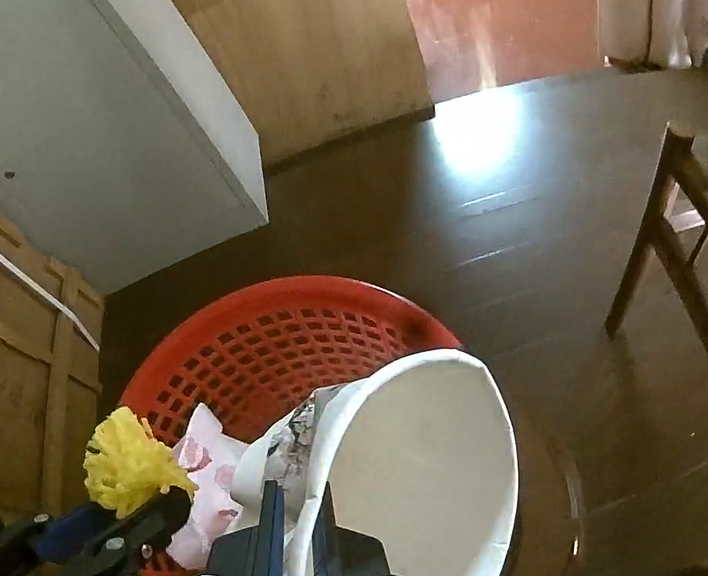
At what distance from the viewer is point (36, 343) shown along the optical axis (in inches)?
32.02

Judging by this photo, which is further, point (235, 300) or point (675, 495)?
point (675, 495)

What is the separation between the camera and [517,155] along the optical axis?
110.6cm

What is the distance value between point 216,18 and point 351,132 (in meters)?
0.52

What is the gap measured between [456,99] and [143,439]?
4.474 feet

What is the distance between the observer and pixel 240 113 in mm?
1200

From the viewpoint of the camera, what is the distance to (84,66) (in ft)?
2.19

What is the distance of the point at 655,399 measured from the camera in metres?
0.67

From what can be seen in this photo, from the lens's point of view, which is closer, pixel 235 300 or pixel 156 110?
pixel 235 300

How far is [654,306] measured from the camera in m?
0.76

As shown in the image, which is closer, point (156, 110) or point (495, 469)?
point (495, 469)

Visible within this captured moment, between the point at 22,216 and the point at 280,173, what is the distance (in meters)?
0.67

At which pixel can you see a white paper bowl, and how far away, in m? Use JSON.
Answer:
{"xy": [418, 469], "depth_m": 0.147}

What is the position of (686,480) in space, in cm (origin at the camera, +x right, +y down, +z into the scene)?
(54.4, 26.8, 57.5)

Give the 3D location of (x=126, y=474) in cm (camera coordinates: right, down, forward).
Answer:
(-8.8, 7.0, 15.8)

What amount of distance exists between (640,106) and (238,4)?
42.89 inches

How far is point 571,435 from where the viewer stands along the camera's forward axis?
0.68 m

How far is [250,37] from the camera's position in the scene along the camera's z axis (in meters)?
1.08
